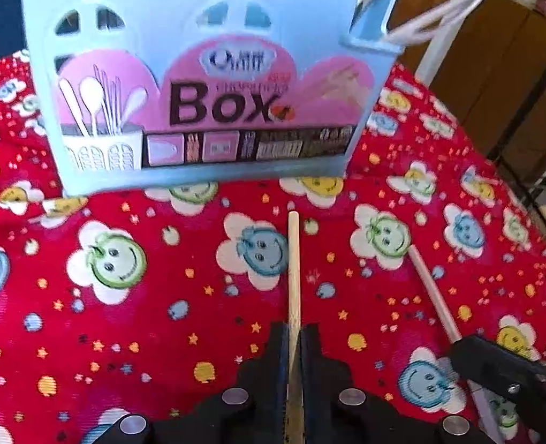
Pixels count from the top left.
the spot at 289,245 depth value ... 6.6 inches
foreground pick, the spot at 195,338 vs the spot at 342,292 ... The spot at 195,338
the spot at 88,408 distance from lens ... 4.1 inches
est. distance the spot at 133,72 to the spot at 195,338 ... 4.6 inches
